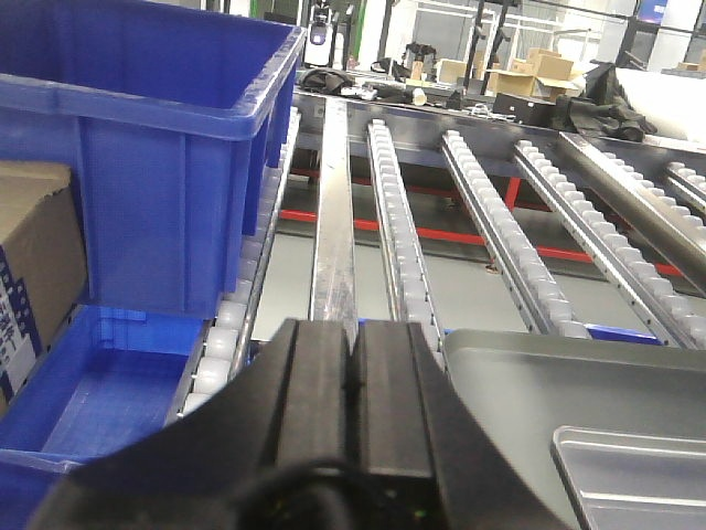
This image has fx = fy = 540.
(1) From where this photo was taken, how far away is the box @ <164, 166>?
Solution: 345 millimeters
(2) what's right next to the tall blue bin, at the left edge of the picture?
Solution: a brown cardboard box is next to it, at the left edge.
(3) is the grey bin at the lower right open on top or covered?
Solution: it's open on top, with no lid on it.
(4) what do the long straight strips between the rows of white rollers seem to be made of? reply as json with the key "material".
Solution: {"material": "metal"}
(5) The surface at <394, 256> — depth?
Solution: 630 millimeters
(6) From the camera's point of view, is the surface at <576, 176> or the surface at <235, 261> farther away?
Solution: the surface at <576, 176>
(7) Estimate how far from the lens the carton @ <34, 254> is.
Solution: 378 millimeters
